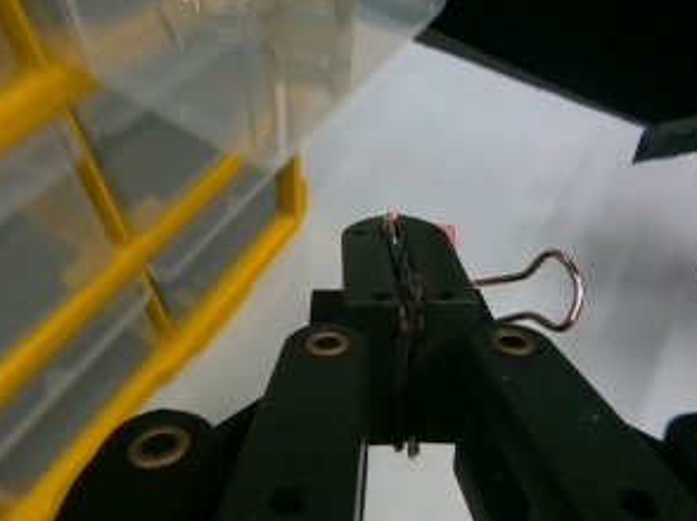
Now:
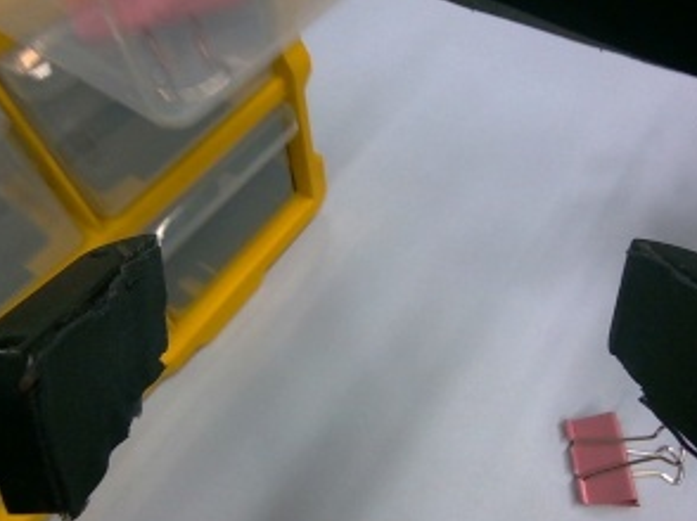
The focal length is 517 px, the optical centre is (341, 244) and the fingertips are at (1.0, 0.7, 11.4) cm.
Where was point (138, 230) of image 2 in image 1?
[159, 246]
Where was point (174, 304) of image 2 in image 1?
[174, 315]
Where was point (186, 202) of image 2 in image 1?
[197, 221]
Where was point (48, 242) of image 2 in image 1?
[79, 258]
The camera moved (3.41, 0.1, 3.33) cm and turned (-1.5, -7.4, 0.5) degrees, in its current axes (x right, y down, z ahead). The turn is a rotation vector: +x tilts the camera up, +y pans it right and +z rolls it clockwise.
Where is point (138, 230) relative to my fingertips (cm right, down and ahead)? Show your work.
Same point in image 1: (159, 246)
Lens distortion: small
Corrected for the turn = (159, 246) rotated by (1.5, 7.4, -0.5) degrees = (231, 234)
Disparity in x = 231 - 138 = 93 px
Pixels from centre = 231 - 341 = -110 px
Depth = (focal length * move right - pixels from centre * move ahead) / disparity = (517 * 3.41 - (-110) * 3.33) / 93 = (1762.97 - (-366.3)) / 93 = 2129.27 / 93 = 22.9 cm
Right of the camera = (x - centre x) * depth / focal length = (138 - 341) * 22.9 / 517 = -9.0 cm
Down from the camera = (y - centre y) * depth / focal length = (230 - 244) * 22.9 / 517 = -0.6 cm
Offset = (right, down, depth) - fingertips = (-9.0, -0.6, 22.9) - (1.0, 0.7, 11.4) = (-10.0, -1.3, 11.5) cm
Between the fingers? no
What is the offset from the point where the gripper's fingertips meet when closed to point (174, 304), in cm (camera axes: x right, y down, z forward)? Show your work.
Same point in image 1: (174, 315)
Lens distortion: small
Corrected for the turn = (174, 315) rotated by (1.5, 7.4, -0.5) degrees = (246, 300)
Disparity in x = 246 - 174 = 72 px
Pixels from centre = 246 - 341 = -95 px
Depth = (focal length * move right - pixels from centre * move ahead) / disparity = (517 * 3.41 - (-95) * 3.33) / 72 = (1762.97 - (-316.35)) / 72 = 2079.32 / 72 = 28.9 cm
Right of the camera = (x - centre x) * depth / focal length = (174 - 341) * 28.9 / 517 = -9.3 cm
Down from the camera = (y - centre y) * depth / focal length = (304 - 244) * 28.9 / 517 = 3.4 cm
Offset = (right, down, depth) - fingertips = (-9.3, 3.4, 28.9) - (1.0, 0.7, 11.4) = (-10.3, 2.7, 17.5) cm
Between the fingers? no
